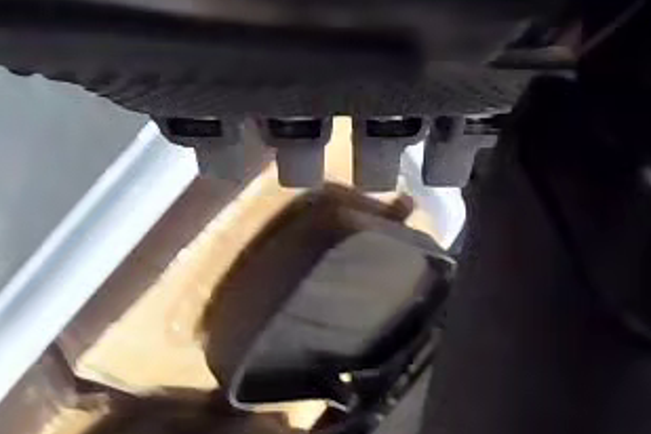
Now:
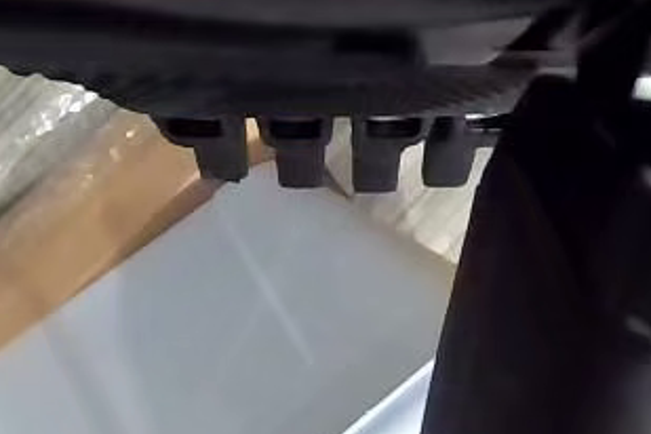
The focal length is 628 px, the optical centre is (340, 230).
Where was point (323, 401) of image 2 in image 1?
[69, 164]
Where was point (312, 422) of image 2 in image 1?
[59, 188]
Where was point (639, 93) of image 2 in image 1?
moved
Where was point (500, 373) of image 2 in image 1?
on the gripper
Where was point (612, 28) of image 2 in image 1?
on the gripper
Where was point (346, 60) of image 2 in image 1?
on the gripper
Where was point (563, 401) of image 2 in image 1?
on the gripper
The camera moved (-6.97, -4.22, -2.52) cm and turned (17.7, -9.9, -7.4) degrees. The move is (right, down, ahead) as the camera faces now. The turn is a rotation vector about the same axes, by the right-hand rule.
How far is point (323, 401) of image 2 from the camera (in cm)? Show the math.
Match in image 1: (69, 164)
Lens distortion: small
Without the rotation = (69, 164) rotated by (-17.7, 9.9, 7.4) degrees = (187, 332)
Shift in x = 187 - 323 = -136 px
Pixels from centre = 187 - 340 = -153 px
Depth = (focal length * move right - pixels from centre * move ahead) / shift = (628 * (-6.97) - (-153) * (-2.52)) / (-136) = (-4377.16 - 385.56) / (-136) = -4762.72 / (-136) = 35.0 cm
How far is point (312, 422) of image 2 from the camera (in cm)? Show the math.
Match in image 1: (59, 188)
Lens distortion: small
Without the rotation = (59, 188) rotated by (-17.7, 9.9, 7.4) degrees = (172, 354)
Shift in x = 172 - 312 = -140 px
Pixels from centre = 172 - 340 = -168 px
Depth = (focal length * move right - pixels from centre * move ahead) / shift = (628 * (-6.97) - (-168) * (-2.52)) / (-140) = (-4377.16 - 423.36) / (-140) = -4800.52 / (-140) = 34.3 cm
